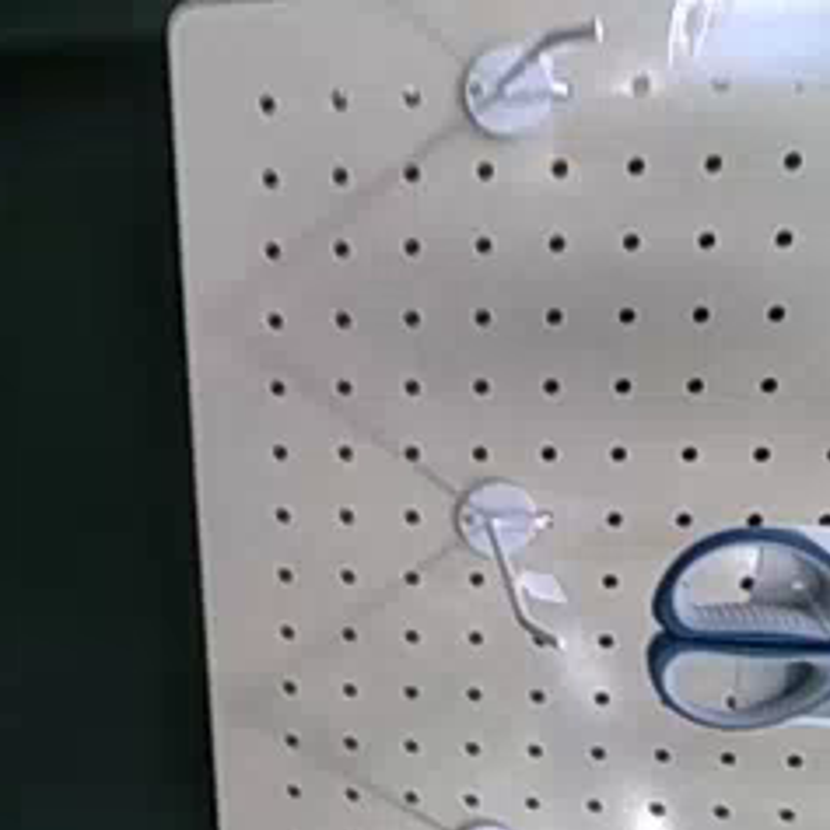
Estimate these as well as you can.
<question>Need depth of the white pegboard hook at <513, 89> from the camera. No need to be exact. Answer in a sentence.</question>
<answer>Looking through the camera, the white pegboard hook at <513, 89> is about 0.29 metres away.</answer>
